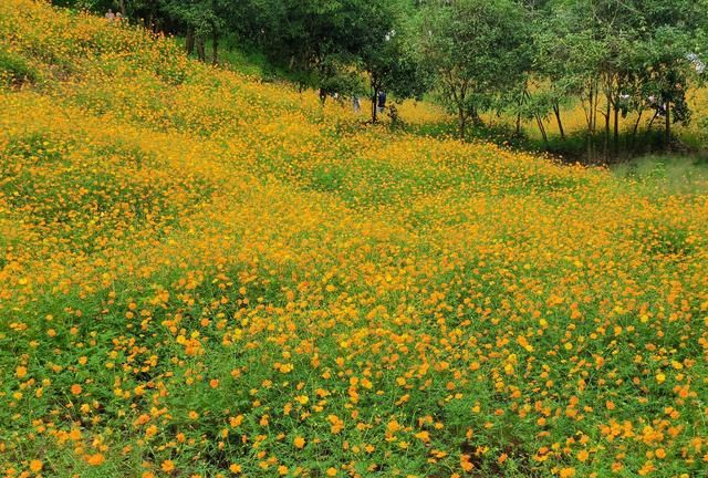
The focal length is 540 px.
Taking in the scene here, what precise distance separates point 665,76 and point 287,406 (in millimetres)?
15102

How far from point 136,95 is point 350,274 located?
31.7ft

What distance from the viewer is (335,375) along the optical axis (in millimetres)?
4699

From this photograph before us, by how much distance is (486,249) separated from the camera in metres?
7.02

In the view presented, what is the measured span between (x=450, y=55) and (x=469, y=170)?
5.73 metres

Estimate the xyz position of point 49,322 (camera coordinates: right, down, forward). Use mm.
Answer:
(-2960, 811, 5254)

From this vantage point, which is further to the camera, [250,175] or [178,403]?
[250,175]

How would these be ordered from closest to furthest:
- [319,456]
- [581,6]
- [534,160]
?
1. [319,456]
2. [534,160]
3. [581,6]

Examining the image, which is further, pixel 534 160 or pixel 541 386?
pixel 534 160

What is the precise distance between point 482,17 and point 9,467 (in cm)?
1677

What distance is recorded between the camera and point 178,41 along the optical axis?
2264 centimetres

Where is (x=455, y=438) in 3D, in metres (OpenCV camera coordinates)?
(0.77, 1.51, 4.10)

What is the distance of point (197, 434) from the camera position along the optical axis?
4109mm

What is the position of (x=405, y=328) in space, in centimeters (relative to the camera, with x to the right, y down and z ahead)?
(50, 86, 525)

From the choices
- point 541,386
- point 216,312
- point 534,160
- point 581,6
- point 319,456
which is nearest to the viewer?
point 319,456

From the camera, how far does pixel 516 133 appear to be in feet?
62.9

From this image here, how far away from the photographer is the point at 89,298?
18.5 feet

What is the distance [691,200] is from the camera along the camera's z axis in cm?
1031

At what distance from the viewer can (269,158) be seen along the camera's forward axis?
11.9 m

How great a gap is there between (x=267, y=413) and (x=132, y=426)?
3.45ft

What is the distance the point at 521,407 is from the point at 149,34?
1860cm

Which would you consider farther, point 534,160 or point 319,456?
point 534,160

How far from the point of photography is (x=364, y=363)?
4.75m
